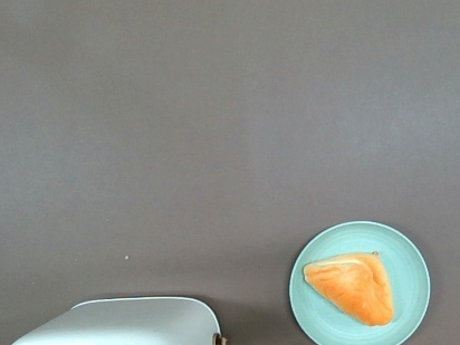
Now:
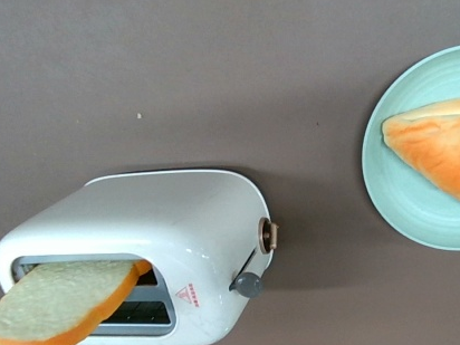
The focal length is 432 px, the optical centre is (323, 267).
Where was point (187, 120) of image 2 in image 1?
[163, 261]
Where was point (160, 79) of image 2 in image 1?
[147, 233]
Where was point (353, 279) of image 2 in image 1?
out of view
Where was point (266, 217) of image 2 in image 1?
[218, 332]
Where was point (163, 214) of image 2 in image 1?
[146, 325]
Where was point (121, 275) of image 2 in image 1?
out of view
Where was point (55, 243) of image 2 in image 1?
out of view
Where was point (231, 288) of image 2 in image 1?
out of view
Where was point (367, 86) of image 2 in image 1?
[293, 243]
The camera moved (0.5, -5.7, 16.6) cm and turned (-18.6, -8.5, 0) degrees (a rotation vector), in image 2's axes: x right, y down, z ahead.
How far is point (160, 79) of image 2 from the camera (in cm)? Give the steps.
Match in image 1: (147, 233)
Lens distortion: small
Corrected for the turn = (147, 233) rotated by (18.6, 8.5, 0) degrees = (208, 88)
Shift in x = 208 − 160 = 48 px
Pixels from centre = 208 − 323 = -115 px
Depth = (focal length × move right − pixels from centre × move ahead) / shift = (432 × 0.5 − (-115) × 16.6) / 48 = (216 − (-1909)) / 48 = 2125 / 48 = 44.3 cm
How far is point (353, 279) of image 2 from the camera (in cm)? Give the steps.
Match in image 1: out of view, so can't triangulate
Depth ≈ 52.8 cm
